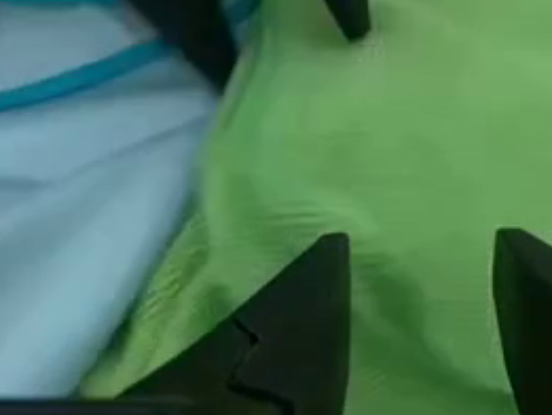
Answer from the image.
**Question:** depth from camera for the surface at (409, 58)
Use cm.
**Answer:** Around 17.1 centimeters.

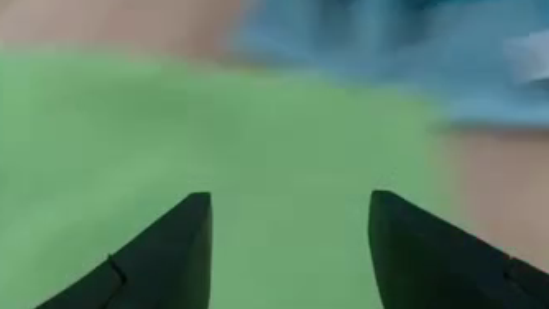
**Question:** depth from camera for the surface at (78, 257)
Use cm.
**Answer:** Around 19.8 centimeters.

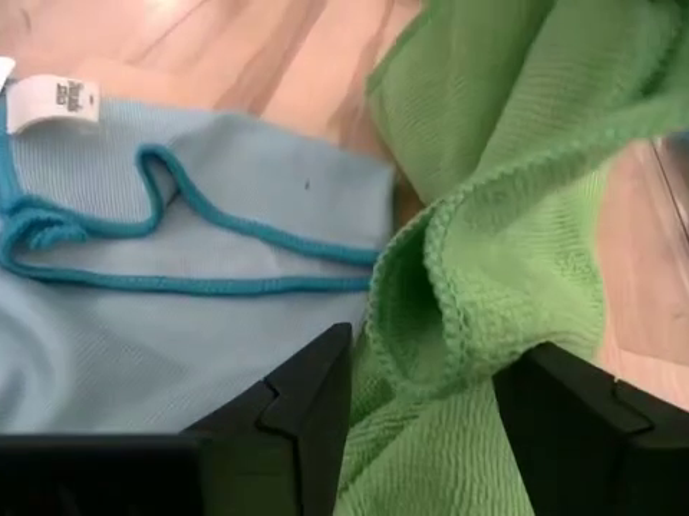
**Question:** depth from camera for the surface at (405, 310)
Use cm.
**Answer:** Around 10.2 centimeters.

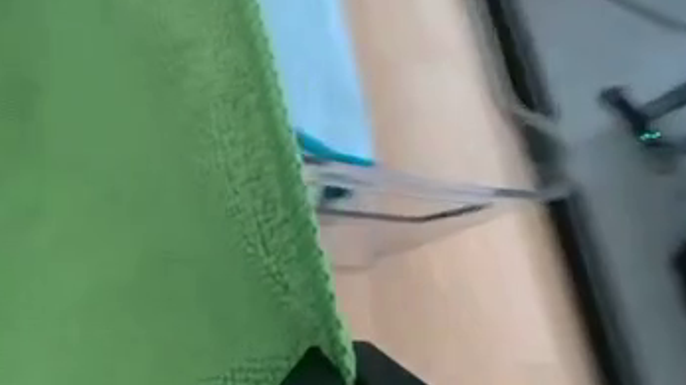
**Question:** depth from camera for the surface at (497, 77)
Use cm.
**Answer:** Around 45.8 centimeters.

